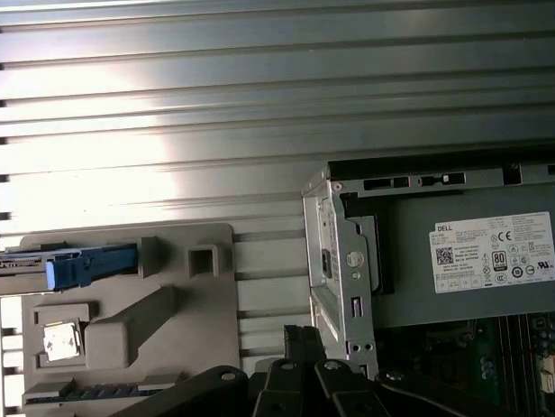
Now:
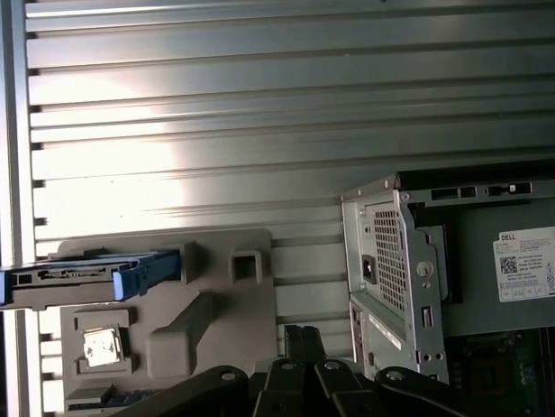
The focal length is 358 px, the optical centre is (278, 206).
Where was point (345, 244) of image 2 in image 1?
[306, 238]
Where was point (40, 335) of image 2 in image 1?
[2, 329]
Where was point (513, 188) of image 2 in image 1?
[446, 178]
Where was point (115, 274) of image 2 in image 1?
[48, 264]
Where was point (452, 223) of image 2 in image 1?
[384, 213]
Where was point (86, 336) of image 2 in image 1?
[46, 330]
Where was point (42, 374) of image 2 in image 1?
[4, 368]
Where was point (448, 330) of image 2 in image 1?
[382, 321]
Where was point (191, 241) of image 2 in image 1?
[152, 235]
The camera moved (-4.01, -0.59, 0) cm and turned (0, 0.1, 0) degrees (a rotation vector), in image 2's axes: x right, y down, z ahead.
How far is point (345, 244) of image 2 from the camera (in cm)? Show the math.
Same point in image 1: (306, 238)
Lens distortion: small
Corrected for the turn = (306, 238) rotated by (0, -0.1, 0) degrees = (305, 238)
Disparity in x = 305 - 345 = -40 px
Pixels from centre = 305 - 278 = 27 px
Depth = (focal length * move right - pixels from centre * move ahead) / disparity = (358 * (-4.01) - 27 * 0) / (-40) = (-1435.58 - 0) / (-40) = -1435.58 / (-40) = 35.9 cm
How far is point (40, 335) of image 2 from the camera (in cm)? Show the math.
Same point in image 1: (2, 329)
Lens distortion: small
Corrected for the turn = (2, 329) rotated by (0, -0.1, 0) degrees = (1, 329)
Disparity in x = 1 - 40 = -39 px
Pixels from centre = 1 - 278 = -277 px
Depth = (focal length * move right - pixels from centre * move ahead) / disparity = (358 * (-4.01) - (-277) * 0) / (-39) = (-1435.58 - 0) / (-39) = -1435.58 / (-39) = 36.8 cm
